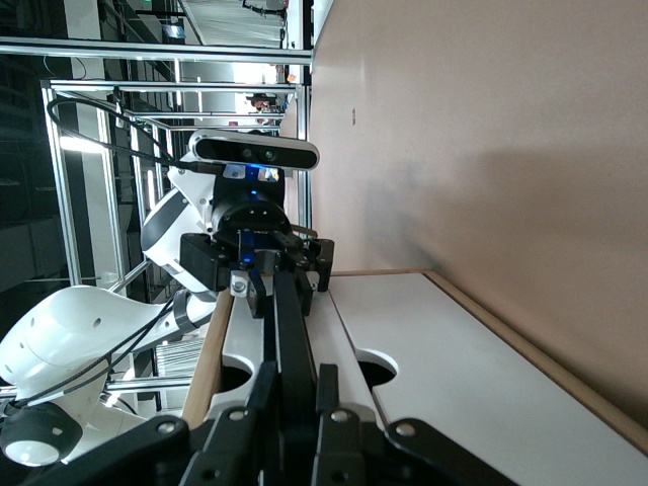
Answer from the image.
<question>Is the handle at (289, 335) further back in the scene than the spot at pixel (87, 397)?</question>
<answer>nope</answer>
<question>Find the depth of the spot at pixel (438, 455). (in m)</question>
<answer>0.100 m</answer>
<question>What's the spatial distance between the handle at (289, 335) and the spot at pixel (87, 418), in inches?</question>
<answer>19.8 in</answer>
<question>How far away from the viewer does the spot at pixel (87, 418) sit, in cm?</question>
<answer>52.8 cm</answer>
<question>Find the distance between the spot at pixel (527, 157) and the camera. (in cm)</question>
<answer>24.5 cm</answer>
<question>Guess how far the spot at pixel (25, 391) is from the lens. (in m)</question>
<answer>0.478 m</answer>
